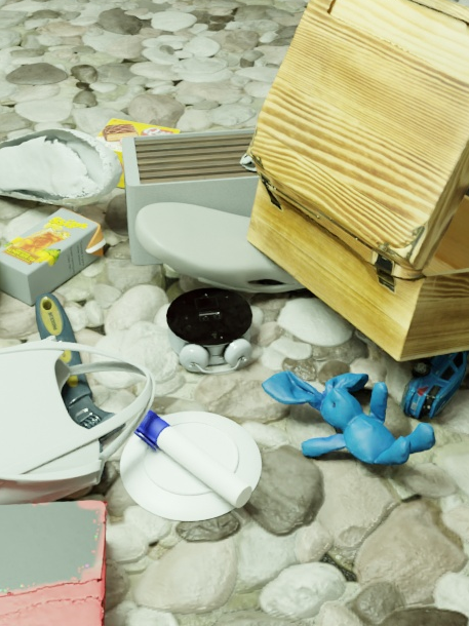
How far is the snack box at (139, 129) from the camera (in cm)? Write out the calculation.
Endpoints: (176, 128), (118, 187)
Physical span: about 11.3 cm
Apparent span = sqrt((176 - 118)^2 + (187 - 128)^2) = 83 px
Focal length: about 940 px
Distance from the camera = focal length * physical span / apparent span = 940 * 11.3 / 83 = 128.0 cm
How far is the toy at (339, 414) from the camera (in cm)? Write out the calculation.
Endpoints: (263, 383), (434, 443)
Physical span: about 17.6 cm
Apparent span = sqrt((434 - 263)^2 + (443 - 383)^2) = 181 px
Distance from the camera = focal length * physical span / apparent span = 940 * 17.6 / 181 = 91.4 cm
